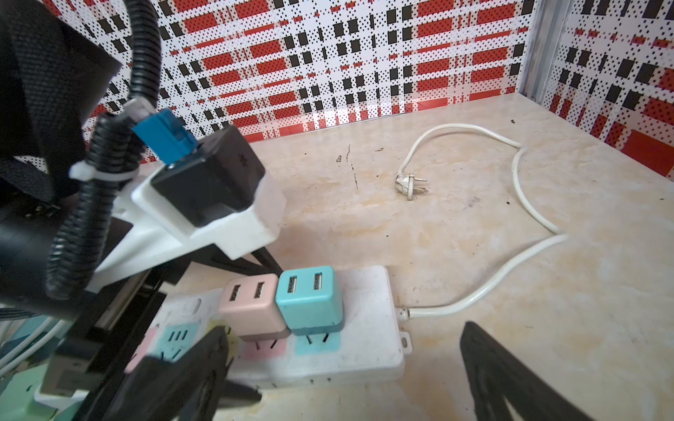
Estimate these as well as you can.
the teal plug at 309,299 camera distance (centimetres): 15
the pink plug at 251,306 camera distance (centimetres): 16
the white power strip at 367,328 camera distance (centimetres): 18
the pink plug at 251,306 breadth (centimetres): 4
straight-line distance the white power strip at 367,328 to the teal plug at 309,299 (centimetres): 5
